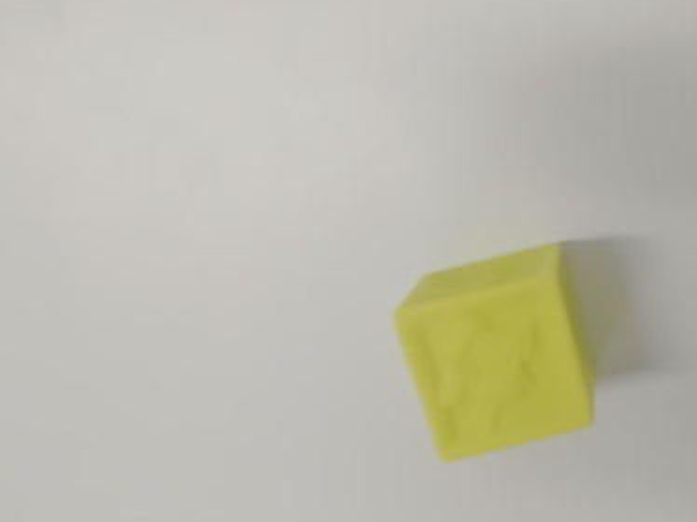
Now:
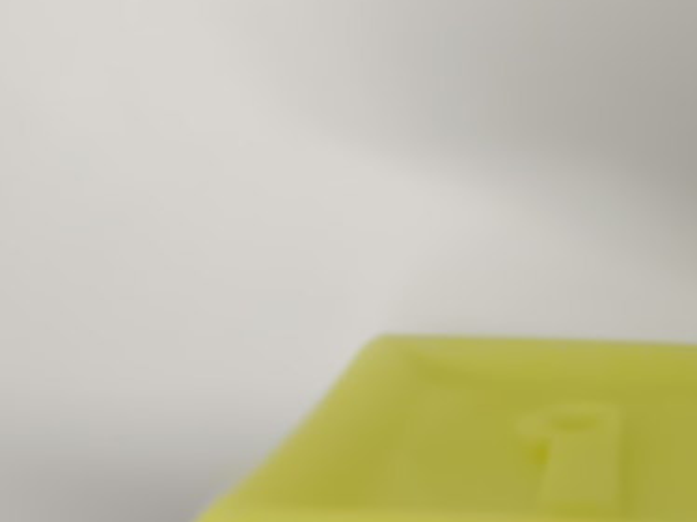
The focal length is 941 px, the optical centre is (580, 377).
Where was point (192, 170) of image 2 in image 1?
[356, 244]
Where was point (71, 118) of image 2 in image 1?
[316, 239]
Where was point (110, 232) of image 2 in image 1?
[337, 271]
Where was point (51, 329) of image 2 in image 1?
[326, 307]
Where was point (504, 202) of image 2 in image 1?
[453, 225]
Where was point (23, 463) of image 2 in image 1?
[328, 354]
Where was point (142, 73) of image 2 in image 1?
[334, 219]
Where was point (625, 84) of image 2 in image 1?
[478, 179]
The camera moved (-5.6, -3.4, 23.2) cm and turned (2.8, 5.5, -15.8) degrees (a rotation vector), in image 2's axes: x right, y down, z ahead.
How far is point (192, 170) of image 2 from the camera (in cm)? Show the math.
In image 1: (356, 244)
Lens distortion: small
Corrected for the turn = (356, 244) rotated by (-2.8, -5.5, 15.8) degrees = (301, 218)
Parallax in x = 301 − 192 = 109 px
Pixels from centre = 301 − 580 = -279 px
Depth = (focal length × move right − pixels from centre × move ahead) ÷ parallax = (941 × (-5.6) − (-279) × 23.2) ÷ 109 = (-5269.6 − (-6472.8)) ÷ 109 = 1203.2 ÷ 109 = 11.0 cm
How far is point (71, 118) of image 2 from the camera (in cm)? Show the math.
In image 1: (316, 239)
Lens distortion: small
Corrected for the turn = (316, 239) rotated by (-2.8, -5.5, 15.8) degrees = (262, 201)
Parallax in x = 262 − 71 = 191 px
Pixels from centre = 262 − 580 = -318 px
Depth = (focal length × move right − pixels from centre × move ahead) ÷ parallax = (941 × (-5.6) − (-318) × 23.2) ÷ 191 = (-5269.6 − (-7377.6)) ÷ 191 = 2108 ÷ 191 = 11.0 cm
